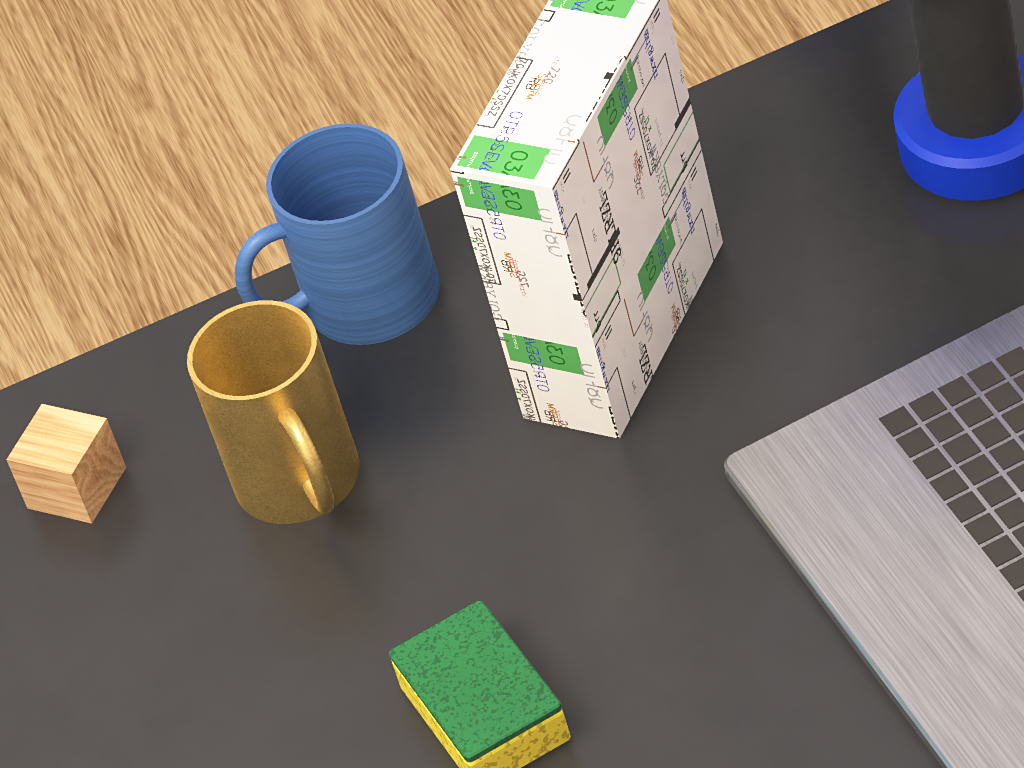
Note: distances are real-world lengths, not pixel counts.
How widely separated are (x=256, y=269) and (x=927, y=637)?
1.49 metres

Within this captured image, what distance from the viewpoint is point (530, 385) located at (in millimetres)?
2440

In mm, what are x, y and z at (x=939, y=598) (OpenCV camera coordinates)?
(230, 115, 2306)

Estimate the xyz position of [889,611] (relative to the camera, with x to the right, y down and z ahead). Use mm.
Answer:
(203, 123, 2307)

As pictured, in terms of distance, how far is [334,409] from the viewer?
242.1 cm

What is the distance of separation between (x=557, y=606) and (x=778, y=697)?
0.14 meters

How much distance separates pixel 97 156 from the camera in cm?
382.7

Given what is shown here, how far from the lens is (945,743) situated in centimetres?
224.1

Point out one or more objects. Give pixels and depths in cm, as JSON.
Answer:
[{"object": "box", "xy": [589, 209], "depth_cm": 234.3}, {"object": "mug", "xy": [347, 235], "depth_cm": 246.4}]

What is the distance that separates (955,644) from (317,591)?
370 millimetres

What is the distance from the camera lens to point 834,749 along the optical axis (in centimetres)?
226.8

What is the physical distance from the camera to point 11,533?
248.7 centimetres

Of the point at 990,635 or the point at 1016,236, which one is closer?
the point at 990,635

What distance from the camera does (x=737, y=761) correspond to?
2.27 meters

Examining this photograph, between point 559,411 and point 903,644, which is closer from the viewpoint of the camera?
point 903,644

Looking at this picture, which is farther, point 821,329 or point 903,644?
point 821,329

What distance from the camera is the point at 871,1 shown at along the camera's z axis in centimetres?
376.4

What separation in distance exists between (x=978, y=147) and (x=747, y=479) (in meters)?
0.26
